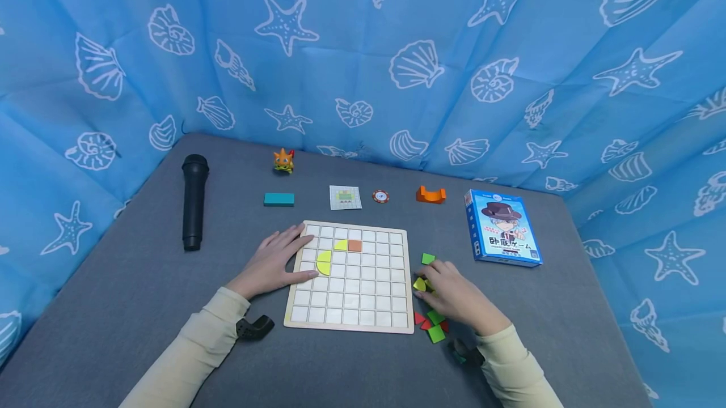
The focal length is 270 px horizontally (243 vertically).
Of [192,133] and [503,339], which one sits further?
[192,133]

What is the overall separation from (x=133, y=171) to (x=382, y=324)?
0.592 meters

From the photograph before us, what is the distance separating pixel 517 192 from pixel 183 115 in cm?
86.5

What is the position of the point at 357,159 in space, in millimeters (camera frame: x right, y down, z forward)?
(-2, -126, 712)

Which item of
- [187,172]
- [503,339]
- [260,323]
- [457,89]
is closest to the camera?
[503,339]

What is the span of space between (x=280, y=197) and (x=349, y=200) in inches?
5.95

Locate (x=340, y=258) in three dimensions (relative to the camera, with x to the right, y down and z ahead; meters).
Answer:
(-0.035, 0.121, 0.530)

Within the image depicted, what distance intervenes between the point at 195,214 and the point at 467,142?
0.598m

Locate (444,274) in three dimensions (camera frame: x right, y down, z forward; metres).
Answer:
(0.149, 0.137, 0.465)

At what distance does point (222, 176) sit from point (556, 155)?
2.505ft

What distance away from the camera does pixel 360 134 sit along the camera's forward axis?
0.647 m

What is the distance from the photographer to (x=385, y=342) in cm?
45.5

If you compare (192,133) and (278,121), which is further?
(192,133)

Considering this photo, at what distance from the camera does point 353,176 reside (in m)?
0.672

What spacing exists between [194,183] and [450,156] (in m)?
0.570

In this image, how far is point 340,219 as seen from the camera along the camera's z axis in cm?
58.7

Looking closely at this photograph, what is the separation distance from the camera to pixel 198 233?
0.510m

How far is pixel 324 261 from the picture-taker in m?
0.518

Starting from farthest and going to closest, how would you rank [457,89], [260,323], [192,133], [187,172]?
[192,133] → [187,172] → [457,89] → [260,323]

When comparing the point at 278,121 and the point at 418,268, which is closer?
the point at 418,268

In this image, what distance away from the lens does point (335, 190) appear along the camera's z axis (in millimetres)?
625

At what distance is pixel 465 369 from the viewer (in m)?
0.443

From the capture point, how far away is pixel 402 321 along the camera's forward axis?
473mm
